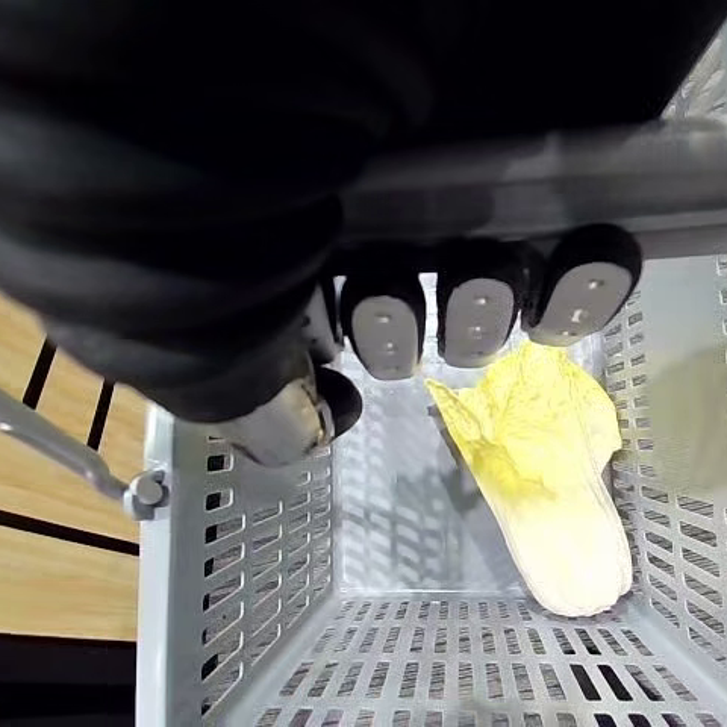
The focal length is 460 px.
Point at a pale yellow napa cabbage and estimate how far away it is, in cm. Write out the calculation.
Position in the image: (535, 432)
Opposite edges: (491, 508), (619, 443)
Apparent size = sqrt((619 - 491)^2 + (508 - 443)^2) = 144 px
Physical size: about 9.2 cm
Distance = focal length * physical size / apparent size = 460 * 9.2 / 144 = 29.4 cm
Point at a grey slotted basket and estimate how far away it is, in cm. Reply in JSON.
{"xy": [340, 589], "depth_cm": 33.2}
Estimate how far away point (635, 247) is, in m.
0.077
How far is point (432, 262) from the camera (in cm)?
8.4
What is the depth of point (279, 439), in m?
0.091
